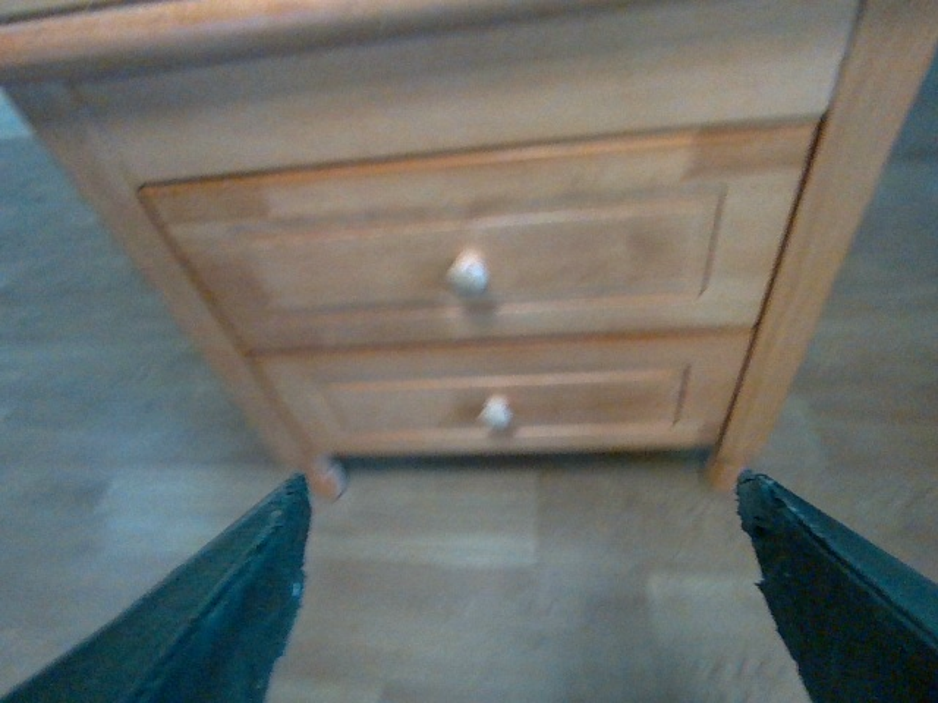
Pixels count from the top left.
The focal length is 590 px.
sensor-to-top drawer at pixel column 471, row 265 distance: 351 mm
